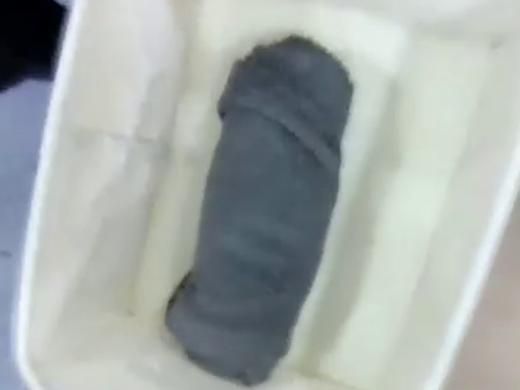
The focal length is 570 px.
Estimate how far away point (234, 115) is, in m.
0.314
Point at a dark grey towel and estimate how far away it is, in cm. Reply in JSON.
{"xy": [285, 101], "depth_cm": 30.0}
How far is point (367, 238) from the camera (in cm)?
37.8
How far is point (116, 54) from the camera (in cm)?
29.0
